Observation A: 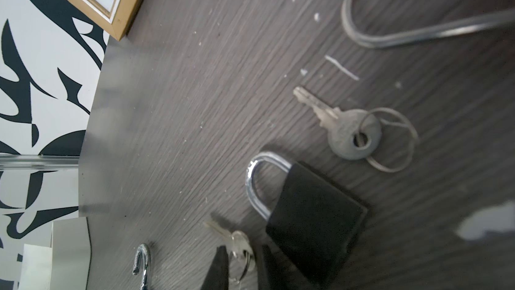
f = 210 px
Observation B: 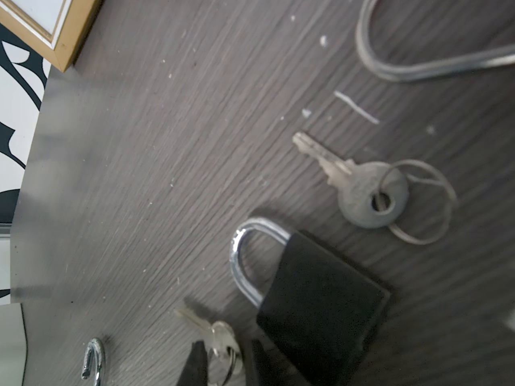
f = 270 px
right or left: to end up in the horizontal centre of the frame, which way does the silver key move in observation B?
Left.
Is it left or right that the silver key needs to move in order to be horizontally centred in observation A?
Left.
